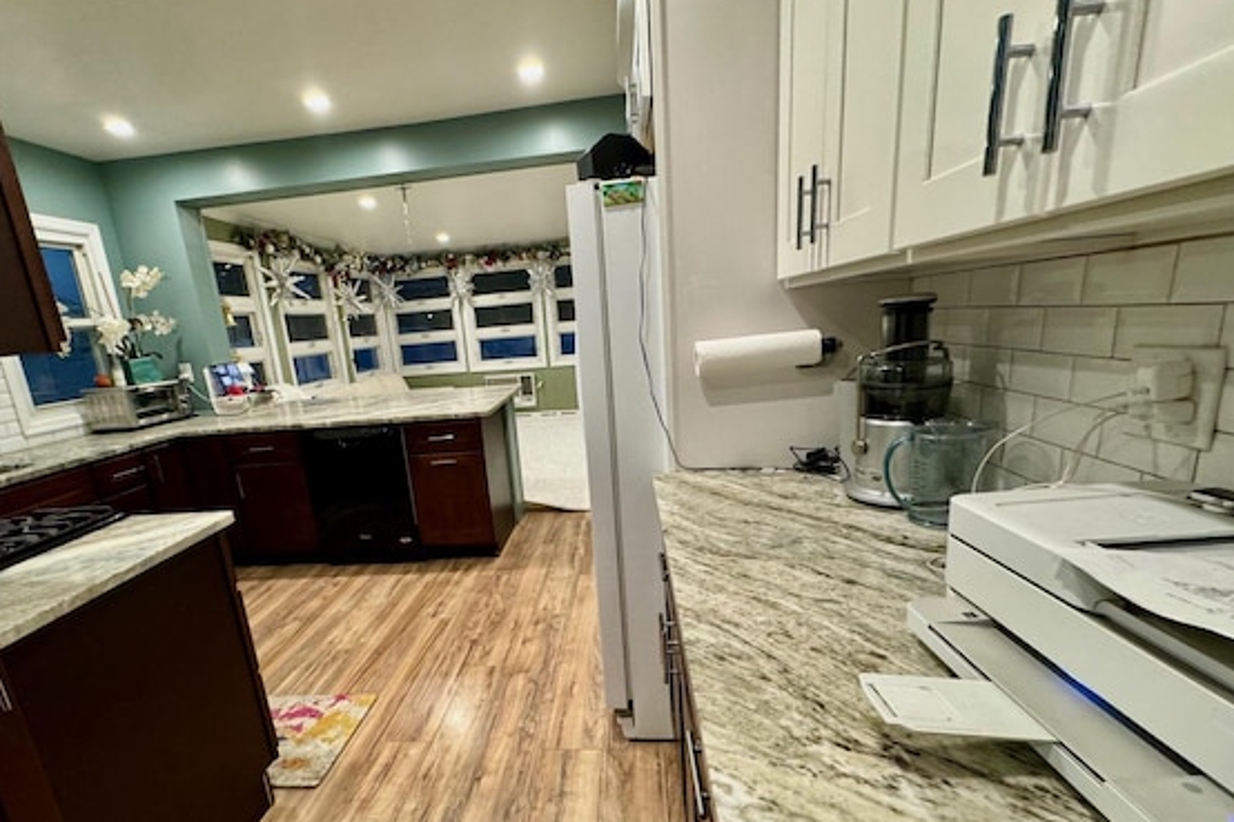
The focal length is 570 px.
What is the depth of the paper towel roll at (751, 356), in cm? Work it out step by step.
Edge pixels: (693, 363), (823, 348)
Actual size ~ 34.6 cm
Apparent size = sqrt((823 - 693)**2 + (363 - 348)**2) = 131 px
Depth = focal length * actual size / apparent size = 570 * 34.6 / 131 = 150.5 cm
